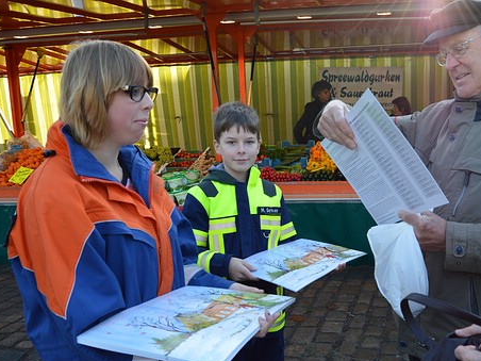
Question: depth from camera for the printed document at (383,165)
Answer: About 1330 mm from the camera.

